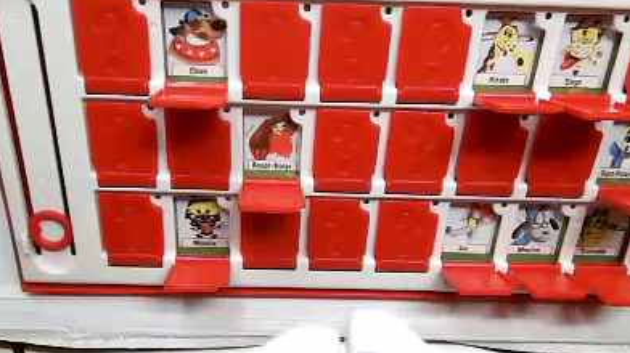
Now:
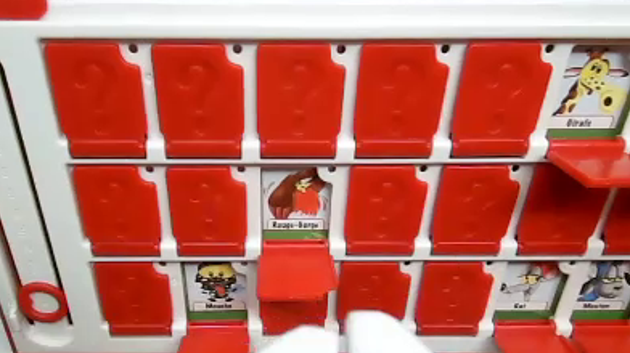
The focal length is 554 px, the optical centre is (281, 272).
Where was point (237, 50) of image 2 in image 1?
[224, 5]
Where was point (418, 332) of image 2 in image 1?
[378, 268]
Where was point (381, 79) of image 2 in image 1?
[339, 33]
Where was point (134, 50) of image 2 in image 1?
[142, 2]
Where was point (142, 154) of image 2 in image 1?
[145, 92]
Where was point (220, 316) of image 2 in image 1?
[206, 252]
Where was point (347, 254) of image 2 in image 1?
[315, 190]
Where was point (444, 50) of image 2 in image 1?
[387, 11]
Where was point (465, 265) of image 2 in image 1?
[414, 203]
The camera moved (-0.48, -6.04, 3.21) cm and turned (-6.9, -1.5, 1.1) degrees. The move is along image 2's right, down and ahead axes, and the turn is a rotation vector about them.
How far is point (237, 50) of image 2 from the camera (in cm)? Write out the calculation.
In image 1: (224, 5)
Lens distortion: small
With the camera's turn undone = (224, 5) rotated by (6.9, 1.5, -1.1) degrees = (229, -81)
Parallax in y = -81 - 50 = -131 px
Pixels from centre = -81 - 272 = -353 px
Depth = (focal length × move down - pixels from centre × move ahead) / parallax = (554 × (-6.04) - (-353) × 3.21) / (-131) = (-3346.16 - (-1133.13)) / (-131) = -2213.03 / (-131) = 16.9 cm
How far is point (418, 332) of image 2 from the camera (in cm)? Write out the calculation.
In image 1: (378, 268)
Lens distortion: small
With the camera's turn undone = (378, 268) rotated by (6.9, 1.5, -1.1) degrees = (393, 199)
Parallax in y = 199 - 332 = -133 px
Pixels from centre = 199 - 272 = -73 px
Depth = (focal length × move down - pixels from centre × move ahead) / parallax = (554 × (-6.04) - (-73) × 3.21) / (-133) = (-3346.16 - (-234.33)) / (-133) = -3111.83 / (-133) = 23.4 cm
